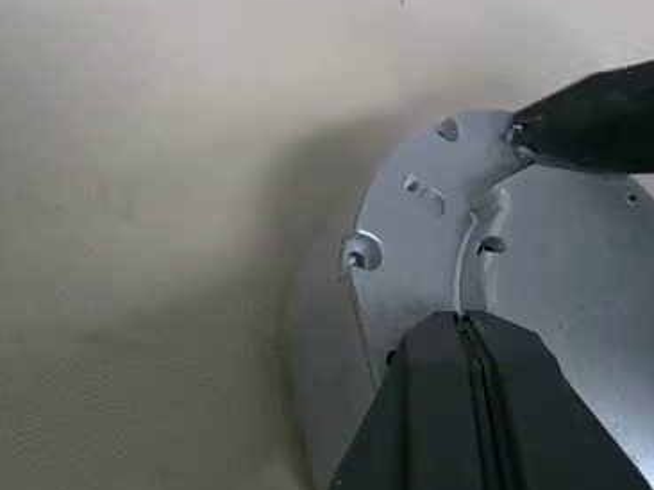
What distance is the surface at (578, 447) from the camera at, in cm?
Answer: About 6.3 centimeters
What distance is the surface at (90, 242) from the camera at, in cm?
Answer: About 12.1 centimeters
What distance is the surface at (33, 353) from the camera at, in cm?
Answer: About 11.0 centimeters
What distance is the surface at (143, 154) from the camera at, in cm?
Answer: About 13.2 centimeters
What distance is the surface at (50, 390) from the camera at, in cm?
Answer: About 10.9 centimeters
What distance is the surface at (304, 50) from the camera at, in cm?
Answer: About 16.2 centimeters
